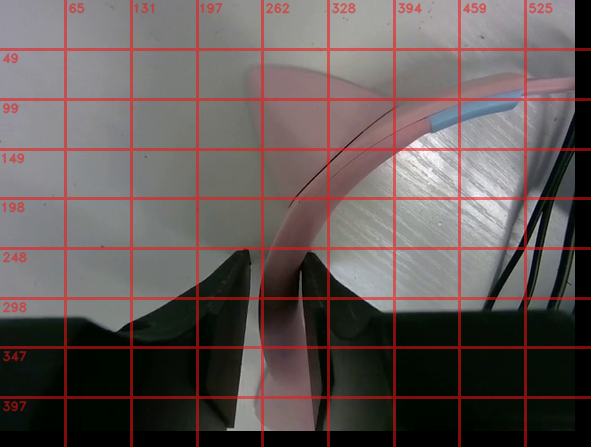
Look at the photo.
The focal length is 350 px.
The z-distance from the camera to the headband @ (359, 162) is 4.0 inches.
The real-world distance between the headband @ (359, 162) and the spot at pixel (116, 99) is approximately 3.8 inches.
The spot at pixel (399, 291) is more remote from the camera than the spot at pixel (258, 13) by 1.4 inches.
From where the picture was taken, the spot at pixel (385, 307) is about 6.3 inches away.
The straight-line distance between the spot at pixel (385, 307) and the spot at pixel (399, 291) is 0.4 inches.
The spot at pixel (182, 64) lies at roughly 5.0 inches from the camera.
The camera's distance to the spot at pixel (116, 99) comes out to 5.3 inches.
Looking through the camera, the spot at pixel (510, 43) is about 4.6 inches away.
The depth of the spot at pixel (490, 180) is 5.3 inches.
